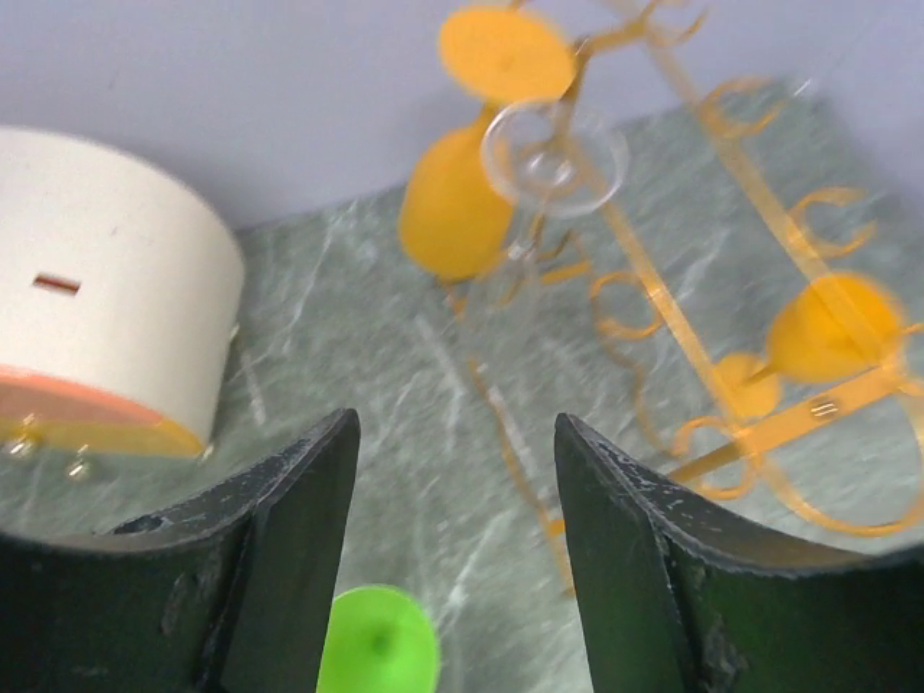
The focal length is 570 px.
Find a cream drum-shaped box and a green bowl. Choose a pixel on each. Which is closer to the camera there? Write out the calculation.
Cream drum-shaped box: at (123, 267), depth ≈ 36.0 cm
Green bowl: at (383, 643), depth ≈ 40.1 cm
Compare the depths: 36.0 < 40.1
Closer to the camera: cream drum-shaped box
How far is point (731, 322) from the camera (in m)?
0.640
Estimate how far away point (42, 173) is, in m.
0.355
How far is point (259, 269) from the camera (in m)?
0.618
